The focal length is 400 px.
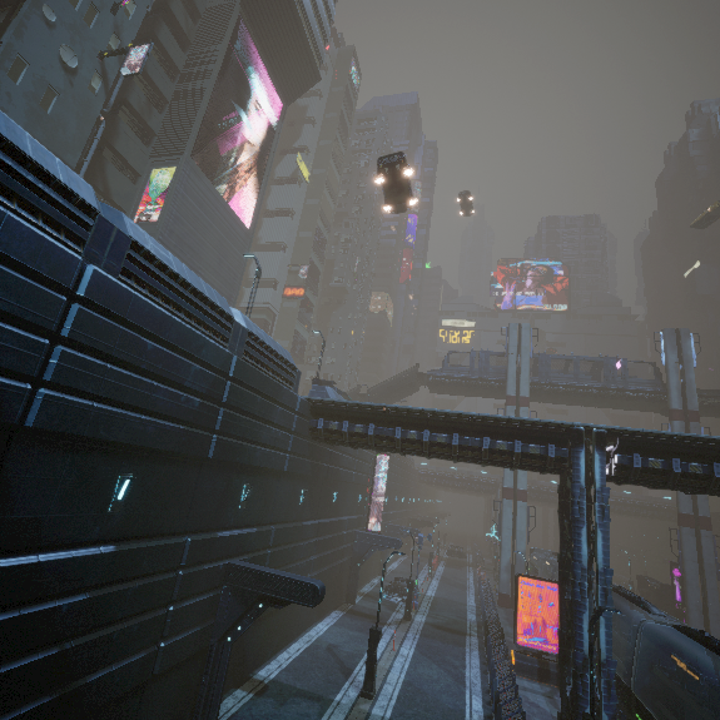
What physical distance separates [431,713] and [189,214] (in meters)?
30.1

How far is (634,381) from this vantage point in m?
40.1

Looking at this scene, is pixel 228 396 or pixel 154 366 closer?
pixel 154 366

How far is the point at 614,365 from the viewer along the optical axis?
41.0 metres

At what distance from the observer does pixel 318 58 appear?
3853cm

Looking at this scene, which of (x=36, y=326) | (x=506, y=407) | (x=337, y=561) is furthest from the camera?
(x=506, y=407)

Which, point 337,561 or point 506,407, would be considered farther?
point 506,407

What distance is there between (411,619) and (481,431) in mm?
17701

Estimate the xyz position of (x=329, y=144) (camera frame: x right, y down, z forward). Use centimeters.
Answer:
(-510, -3585, 6610)

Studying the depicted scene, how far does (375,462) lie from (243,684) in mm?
19583

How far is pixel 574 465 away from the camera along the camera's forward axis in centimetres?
1725

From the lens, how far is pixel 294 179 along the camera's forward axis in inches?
2435

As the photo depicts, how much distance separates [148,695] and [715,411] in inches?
1943

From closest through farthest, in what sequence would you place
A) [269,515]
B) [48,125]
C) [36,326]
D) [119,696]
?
[36,326] → [119,696] → [269,515] → [48,125]

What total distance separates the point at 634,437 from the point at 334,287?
60.8 m

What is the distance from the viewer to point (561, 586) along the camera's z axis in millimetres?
18157

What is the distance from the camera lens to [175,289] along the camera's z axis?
38.6ft

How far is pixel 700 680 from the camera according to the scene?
12290mm

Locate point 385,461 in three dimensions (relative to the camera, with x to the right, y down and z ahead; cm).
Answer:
(242, 1007, 4008)

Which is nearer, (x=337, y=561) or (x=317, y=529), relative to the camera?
(x=317, y=529)

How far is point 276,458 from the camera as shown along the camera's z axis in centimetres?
1747

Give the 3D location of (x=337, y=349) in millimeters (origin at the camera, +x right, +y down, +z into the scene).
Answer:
(-4231, -1872, 73018)

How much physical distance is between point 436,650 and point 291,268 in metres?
49.8
